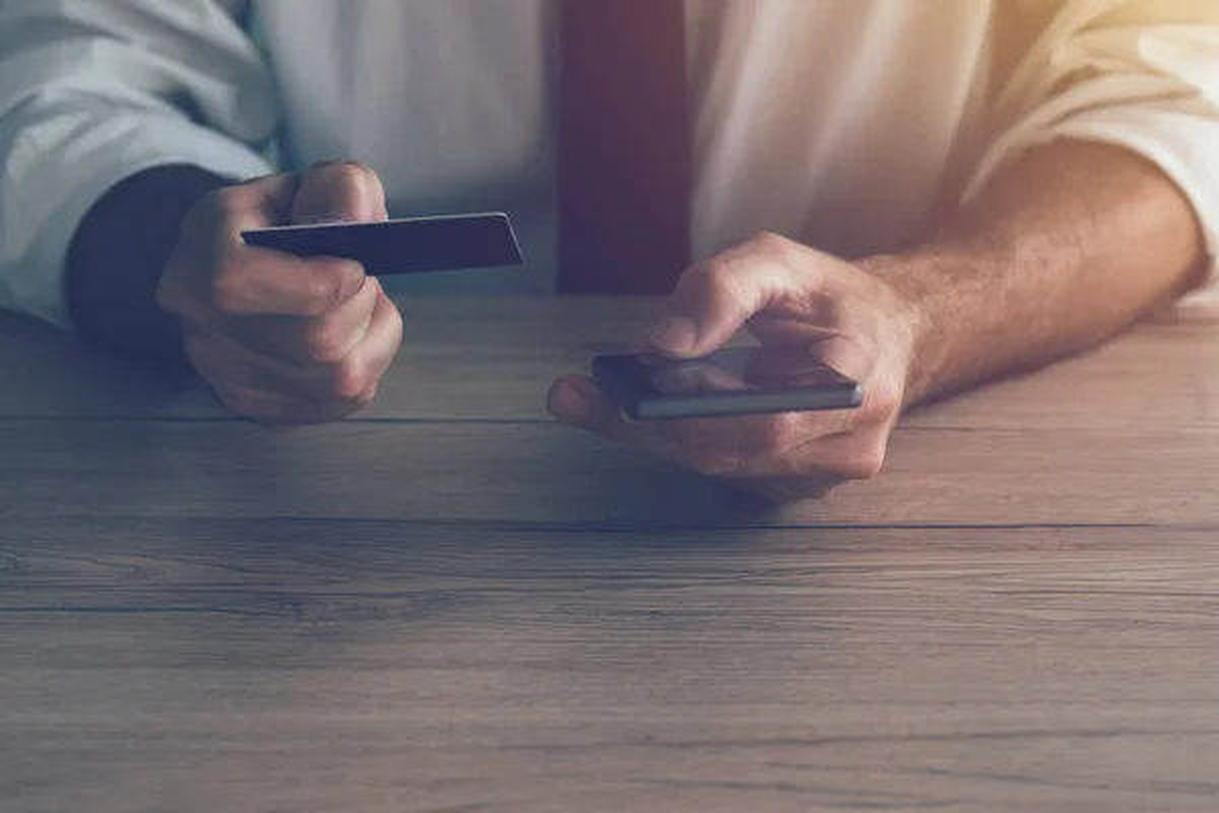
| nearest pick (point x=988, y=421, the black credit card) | the black credit card |
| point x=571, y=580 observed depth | 53.5 cm |
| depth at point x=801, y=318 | 58.2 cm |
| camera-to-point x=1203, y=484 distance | 59.8 cm |
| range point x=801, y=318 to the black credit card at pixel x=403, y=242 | 13.7 cm |
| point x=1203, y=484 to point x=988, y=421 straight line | 8.3 cm |
